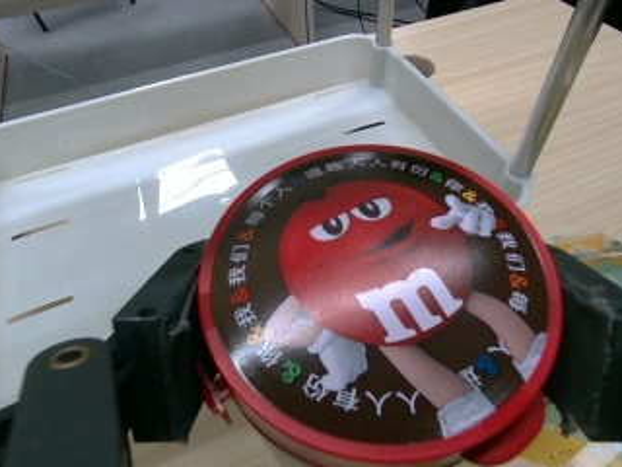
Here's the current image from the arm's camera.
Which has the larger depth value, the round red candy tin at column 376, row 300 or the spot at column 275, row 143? the spot at column 275, row 143
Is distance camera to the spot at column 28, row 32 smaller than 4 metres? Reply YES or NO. YES
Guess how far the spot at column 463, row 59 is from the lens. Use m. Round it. roughly 0.45 metres
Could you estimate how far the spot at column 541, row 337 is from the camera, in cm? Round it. roughly 7 centimetres
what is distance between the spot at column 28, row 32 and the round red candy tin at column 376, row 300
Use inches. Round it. roughly 101 inches
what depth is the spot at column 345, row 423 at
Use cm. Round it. roughly 6 centimetres
